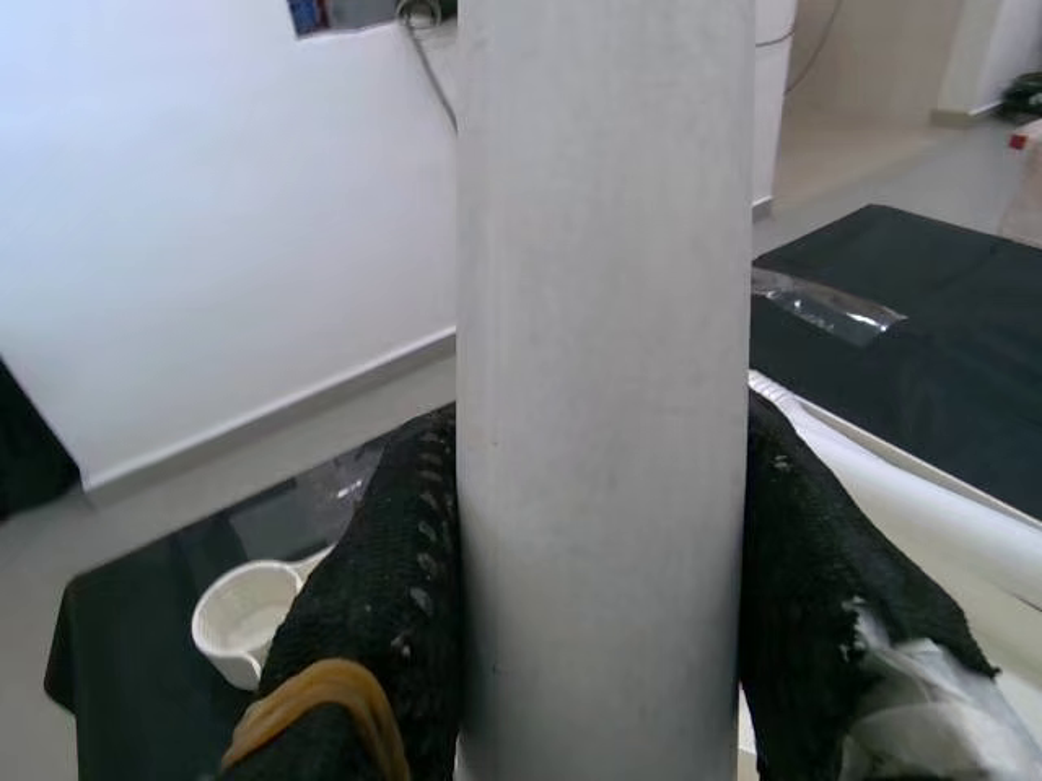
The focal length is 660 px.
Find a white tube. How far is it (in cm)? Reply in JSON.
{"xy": [606, 142], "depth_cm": 6.2}
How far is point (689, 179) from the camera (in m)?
0.063
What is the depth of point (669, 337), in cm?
6.4
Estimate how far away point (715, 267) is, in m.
0.065
